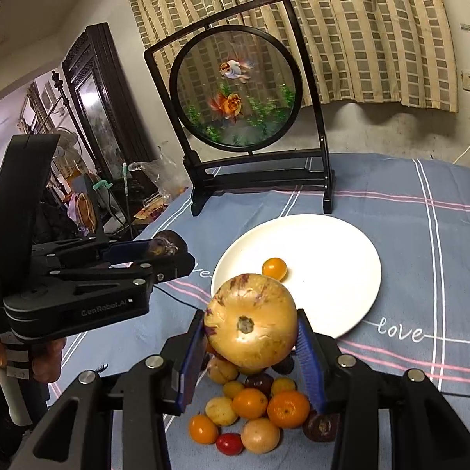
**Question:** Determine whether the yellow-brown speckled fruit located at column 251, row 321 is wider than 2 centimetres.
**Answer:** Yep

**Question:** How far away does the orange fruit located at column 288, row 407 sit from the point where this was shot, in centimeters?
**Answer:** 20.7 centimetres

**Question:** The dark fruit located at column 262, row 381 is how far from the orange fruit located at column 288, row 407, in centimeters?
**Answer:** 5.5 centimetres

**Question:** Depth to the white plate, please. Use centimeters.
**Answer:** 36.1 centimetres

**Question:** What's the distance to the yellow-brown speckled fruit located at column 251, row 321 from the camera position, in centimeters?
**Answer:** 10.0 centimetres

